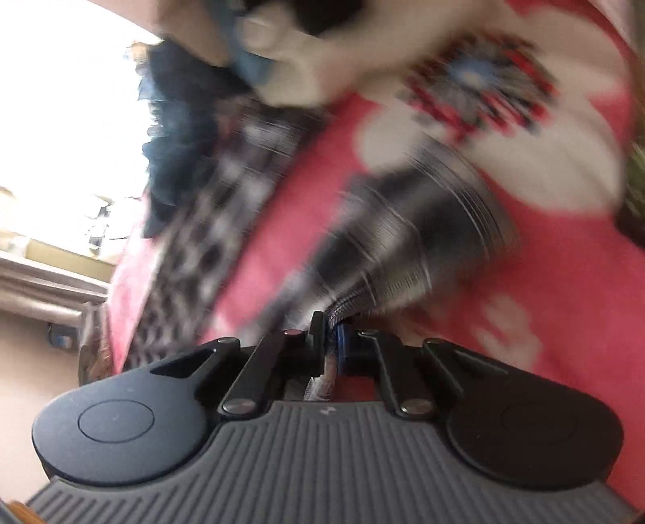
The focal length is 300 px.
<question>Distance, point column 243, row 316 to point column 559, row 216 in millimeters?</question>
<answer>244</answer>
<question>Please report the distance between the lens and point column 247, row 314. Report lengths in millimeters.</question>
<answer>250</answer>
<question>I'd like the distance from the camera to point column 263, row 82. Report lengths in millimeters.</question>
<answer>304</answer>
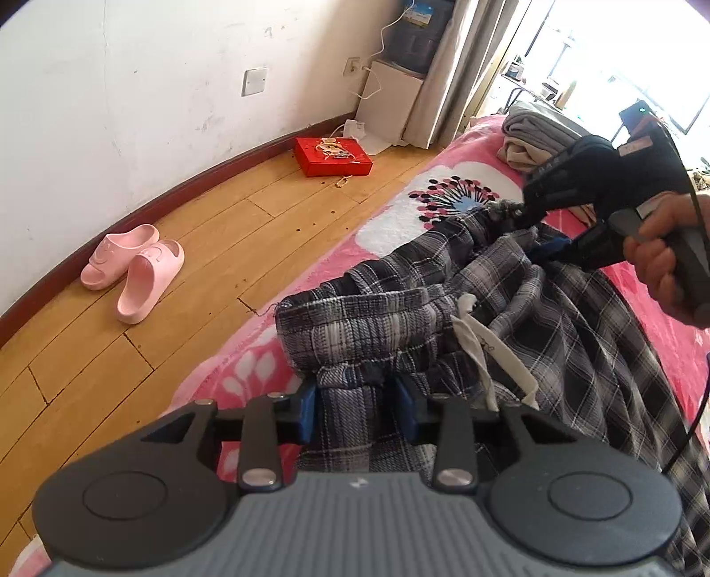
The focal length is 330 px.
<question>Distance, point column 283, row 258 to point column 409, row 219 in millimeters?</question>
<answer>599</answer>
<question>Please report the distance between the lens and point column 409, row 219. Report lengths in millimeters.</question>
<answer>293</answer>
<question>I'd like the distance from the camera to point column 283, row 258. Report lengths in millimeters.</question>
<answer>840</answer>
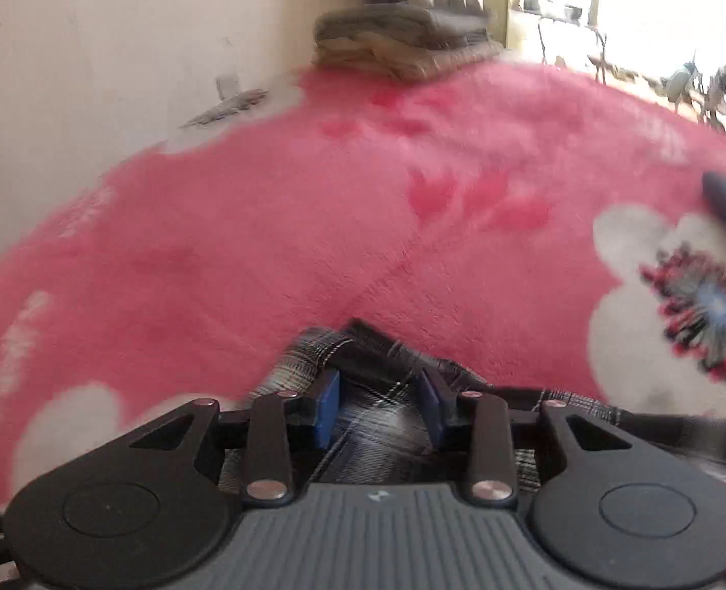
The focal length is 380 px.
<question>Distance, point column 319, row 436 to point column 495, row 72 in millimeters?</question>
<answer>643</answer>
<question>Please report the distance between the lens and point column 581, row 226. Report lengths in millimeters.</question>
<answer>262</answer>
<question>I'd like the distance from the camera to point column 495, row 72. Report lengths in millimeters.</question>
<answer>534</answer>
